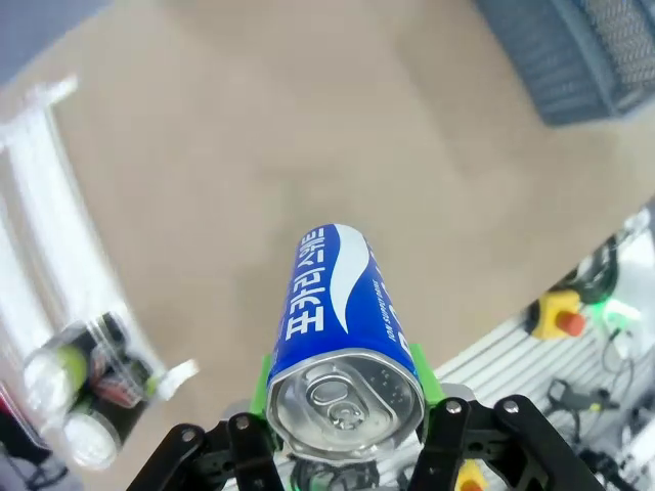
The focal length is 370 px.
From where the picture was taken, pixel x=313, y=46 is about 35.3 centimeters away.
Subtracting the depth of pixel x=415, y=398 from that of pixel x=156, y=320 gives 26.1 centimeters.
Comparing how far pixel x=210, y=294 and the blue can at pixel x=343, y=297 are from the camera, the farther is pixel x=210, y=294.
